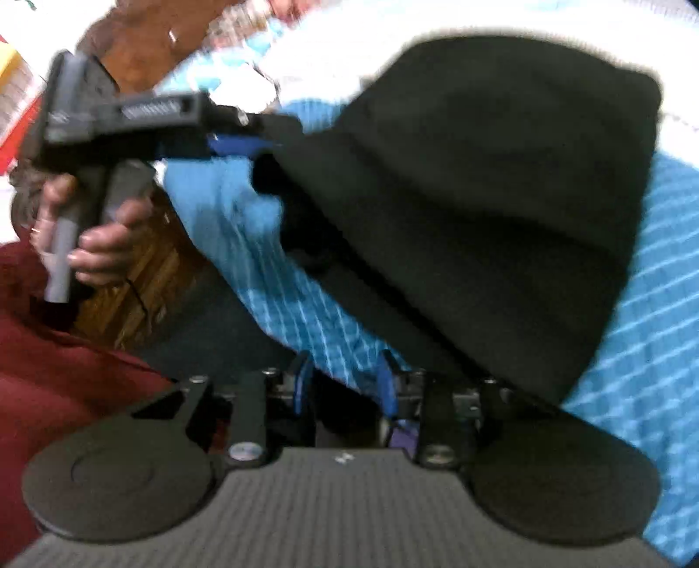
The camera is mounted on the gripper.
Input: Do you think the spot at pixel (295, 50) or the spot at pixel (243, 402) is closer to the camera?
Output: the spot at pixel (243, 402)
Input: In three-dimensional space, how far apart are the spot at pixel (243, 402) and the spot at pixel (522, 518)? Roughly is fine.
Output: around 7 cm
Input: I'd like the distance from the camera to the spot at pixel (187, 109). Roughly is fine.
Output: around 14 cm
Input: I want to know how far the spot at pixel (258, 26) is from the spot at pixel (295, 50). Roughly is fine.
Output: around 23 cm
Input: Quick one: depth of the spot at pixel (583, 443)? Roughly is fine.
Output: around 5 cm
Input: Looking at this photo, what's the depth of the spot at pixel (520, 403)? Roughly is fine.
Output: around 7 cm
